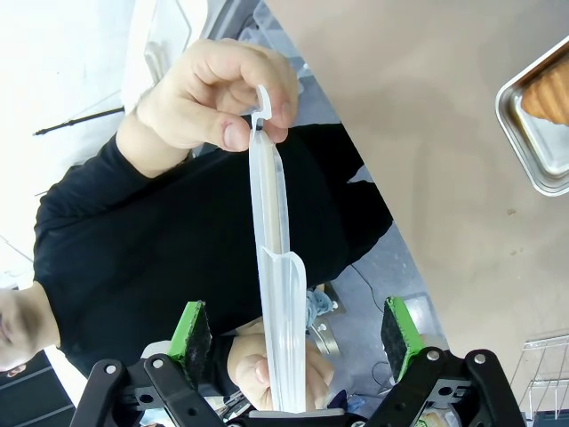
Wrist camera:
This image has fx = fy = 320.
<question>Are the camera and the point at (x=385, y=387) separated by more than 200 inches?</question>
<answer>No.</answer>
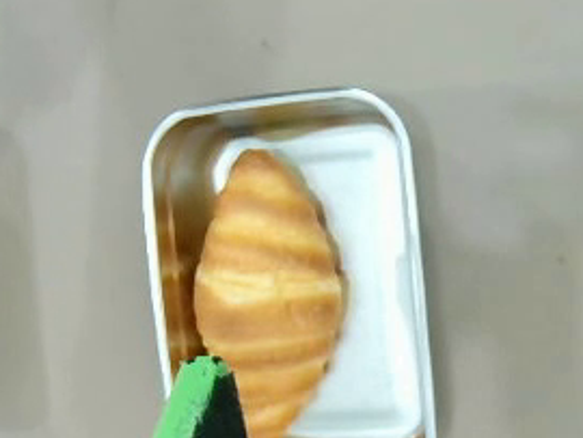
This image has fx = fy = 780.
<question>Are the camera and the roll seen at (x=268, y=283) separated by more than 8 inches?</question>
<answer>Yes.</answer>
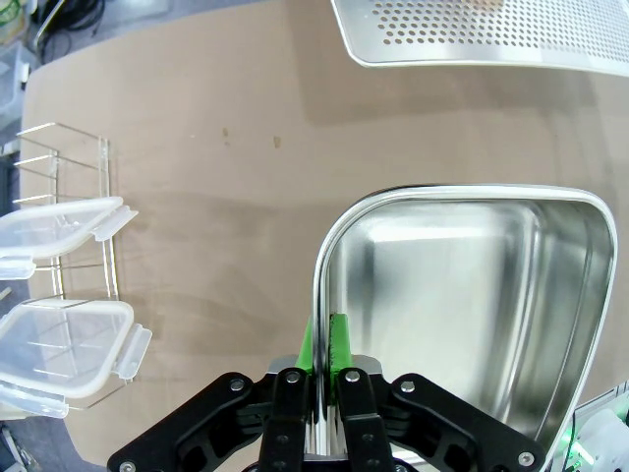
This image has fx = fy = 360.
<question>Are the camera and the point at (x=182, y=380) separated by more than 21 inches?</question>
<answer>No.</answer>
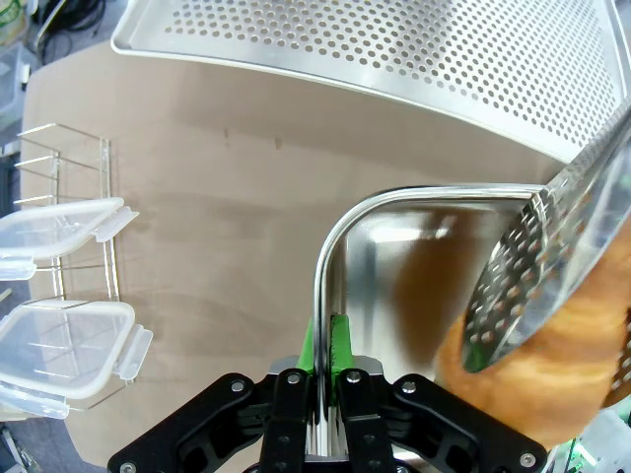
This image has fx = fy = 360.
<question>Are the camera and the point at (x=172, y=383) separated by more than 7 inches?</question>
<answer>Yes.</answer>
